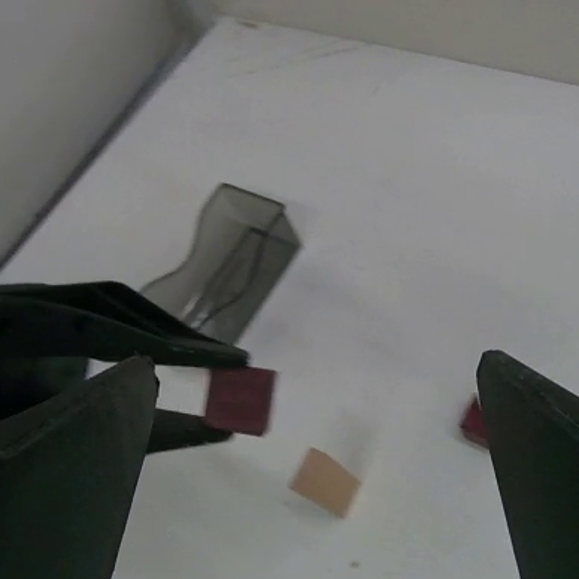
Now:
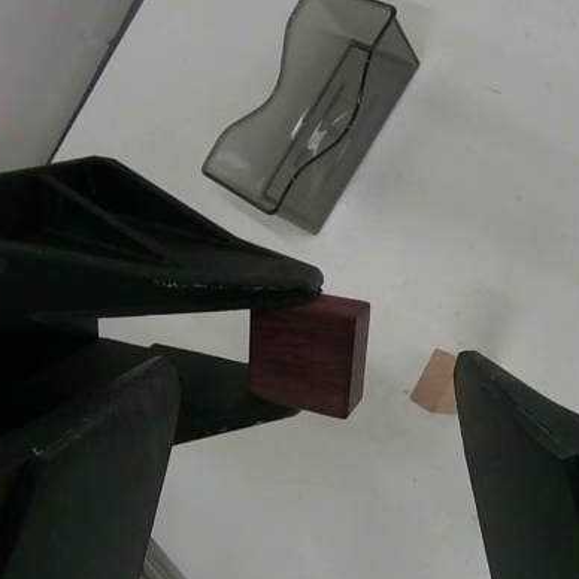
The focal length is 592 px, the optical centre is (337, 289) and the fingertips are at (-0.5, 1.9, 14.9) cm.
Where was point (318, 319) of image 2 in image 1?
[249, 375]
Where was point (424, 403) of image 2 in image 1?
[302, 488]
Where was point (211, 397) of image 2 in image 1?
[175, 426]
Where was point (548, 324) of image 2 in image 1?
[396, 437]
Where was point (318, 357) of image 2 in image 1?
[248, 399]
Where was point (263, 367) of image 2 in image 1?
[214, 405]
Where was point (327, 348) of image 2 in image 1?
[254, 394]
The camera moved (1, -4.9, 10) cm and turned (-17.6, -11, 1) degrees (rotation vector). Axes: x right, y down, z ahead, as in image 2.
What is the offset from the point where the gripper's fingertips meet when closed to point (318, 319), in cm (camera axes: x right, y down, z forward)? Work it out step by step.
In image 1: (249, 375)
Lens distortion: small
With the camera's turn undone = (249, 375) rotated by (17.6, 11, -1) degrees = (364, 192)
Parallax in y = 192 − 319 = -127 px
Pixels from centre = 192 − 289 = -97 px
Depth = (focal length × move down − pixels from centre × move ahead) ÷ parallax = (592 × (-4.9) − (-97) × 10) ÷ (-127) = (-2900.8 − (-970)) ÷ (-127) = -1930.8 ÷ (-127) = 15.2 cm
Right of the camera = (x − centre x) × depth ÷ focal length = (318 − 337) × 15.2 ÷ 592 = -0.5 cm
Down from the camera = (y − centre y) × depth ÷ focal length = (319 − 289) × 15.2 ÷ 592 = 0.8 cm
Offset = (right, down, depth) − fingertips = (-0.5, 0.8, 15.2) − (-0.5, 1.9, 14.9) = (0.0, -1.1, 0.3) cm
Is that point where the fingertips would close? maybe
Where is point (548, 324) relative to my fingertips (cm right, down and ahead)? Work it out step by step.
In image 1: (396, 437)
Lens distortion: small
With the camera's turn undone = (396, 437) rotated by (17.6, 11, -1) degrees = (513, 252)
Parallax in y = 252 − 324 = -72 px
Pixels from centre = 252 − 289 = -37 px
Depth = (focal length × move down − pixels from centre × move ahead) ÷ parallax = (592 × (-4.9) − (-37) × 10) ÷ (-72) = (-2900.8 − (-370)) ÷ (-72) = -2530.8 ÷ (-72) = 35.2 cm
Right of the camera = (x − centre x) × depth ÷ focal length = (548 − 337) × 35.2 ÷ 592 = 12.5 cm
Down from the camera = (y − centre y) × depth ÷ focal length = (324 − 289) × 35.2 ÷ 592 = 2.1 cm
Offset = (right, down, depth) − fingertips = (12.5, 2.1, 35.2) − (-0.5, 1.9, 14.9) = (13.0, 0.2, 20.3) cm
Is that point where the fingertips would close? no
